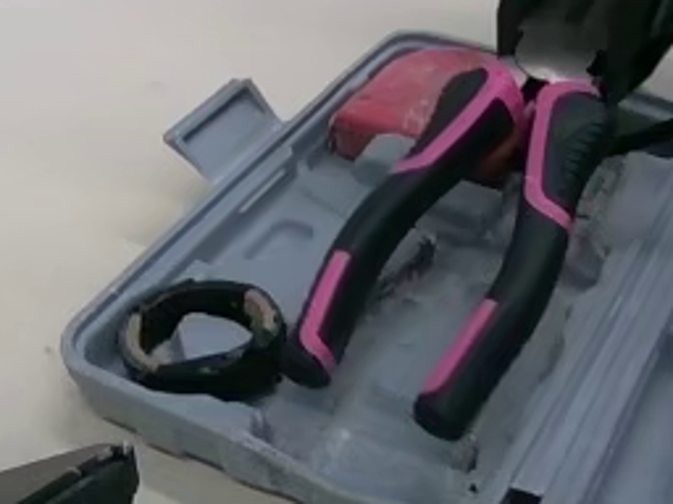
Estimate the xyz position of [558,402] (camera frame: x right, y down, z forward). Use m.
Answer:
(0.055, 0.038, 0.252)

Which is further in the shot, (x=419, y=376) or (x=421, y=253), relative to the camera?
(x=421, y=253)

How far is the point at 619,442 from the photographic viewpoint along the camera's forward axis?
0.243 m

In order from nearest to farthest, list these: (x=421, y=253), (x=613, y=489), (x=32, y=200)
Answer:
1. (x=613, y=489)
2. (x=421, y=253)
3. (x=32, y=200)

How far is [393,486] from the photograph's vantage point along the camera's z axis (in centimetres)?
24.0

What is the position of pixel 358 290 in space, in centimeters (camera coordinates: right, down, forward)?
(0.5, 1.0, 24.8)

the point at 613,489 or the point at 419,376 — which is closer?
the point at 613,489

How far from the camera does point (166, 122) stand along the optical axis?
0.386m

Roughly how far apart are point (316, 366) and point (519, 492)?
5.4cm

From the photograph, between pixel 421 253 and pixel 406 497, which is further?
pixel 421 253

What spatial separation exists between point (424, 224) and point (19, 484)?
243 millimetres

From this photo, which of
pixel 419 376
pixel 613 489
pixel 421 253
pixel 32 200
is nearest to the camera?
pixel 613 489

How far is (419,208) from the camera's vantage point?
0.263m

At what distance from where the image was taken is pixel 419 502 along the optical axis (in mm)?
237

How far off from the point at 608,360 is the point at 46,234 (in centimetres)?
17.9

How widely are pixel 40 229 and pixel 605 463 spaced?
0.193 m

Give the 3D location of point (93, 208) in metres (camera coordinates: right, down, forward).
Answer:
(-0.078, -0.013, 0.344)

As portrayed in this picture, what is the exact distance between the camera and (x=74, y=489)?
0.275 ft

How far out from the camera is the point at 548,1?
295 mm

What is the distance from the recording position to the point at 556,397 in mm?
254

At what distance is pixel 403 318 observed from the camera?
0.286 meters

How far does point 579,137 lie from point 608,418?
7.0 centimetres
